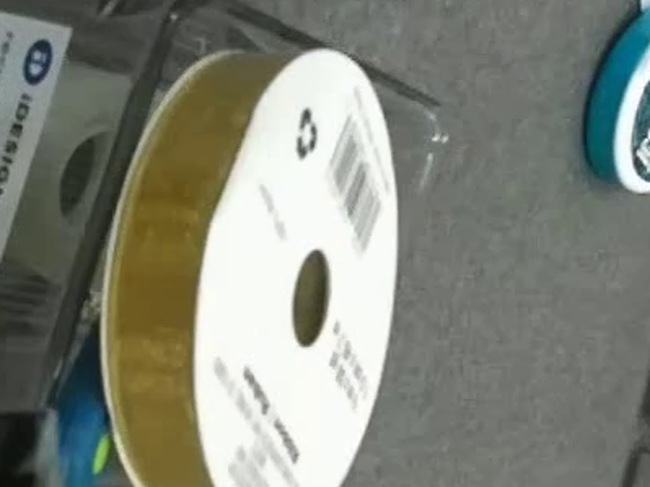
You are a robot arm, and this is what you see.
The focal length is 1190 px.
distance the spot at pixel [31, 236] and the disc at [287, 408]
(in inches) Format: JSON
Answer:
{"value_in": 2.4}
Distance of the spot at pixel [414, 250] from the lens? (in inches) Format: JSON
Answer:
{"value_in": 17.4}
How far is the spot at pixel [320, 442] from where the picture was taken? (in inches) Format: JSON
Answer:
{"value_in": 9.9}
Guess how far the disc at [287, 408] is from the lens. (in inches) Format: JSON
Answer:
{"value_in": 9.2}
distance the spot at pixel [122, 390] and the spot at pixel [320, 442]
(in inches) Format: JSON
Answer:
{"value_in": 2.3}
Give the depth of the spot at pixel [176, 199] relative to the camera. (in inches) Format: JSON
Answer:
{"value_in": 8.2}
